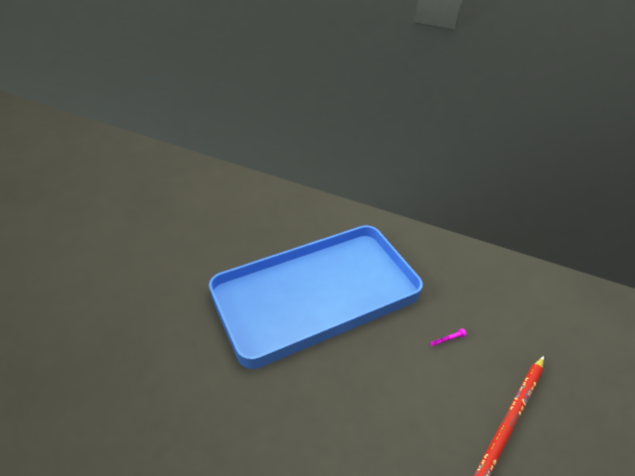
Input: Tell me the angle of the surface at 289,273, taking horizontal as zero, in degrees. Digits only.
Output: 0
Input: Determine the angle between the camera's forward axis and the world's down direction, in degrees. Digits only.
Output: 46
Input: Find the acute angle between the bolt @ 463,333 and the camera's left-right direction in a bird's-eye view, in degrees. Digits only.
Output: 22
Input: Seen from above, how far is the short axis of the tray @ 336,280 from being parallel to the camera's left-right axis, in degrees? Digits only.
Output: 61
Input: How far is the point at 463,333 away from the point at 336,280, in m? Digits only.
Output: 0.099
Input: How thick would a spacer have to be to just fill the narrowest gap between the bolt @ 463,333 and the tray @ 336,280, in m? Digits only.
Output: 0.034
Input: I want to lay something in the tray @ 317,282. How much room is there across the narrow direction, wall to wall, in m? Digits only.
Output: 0.076
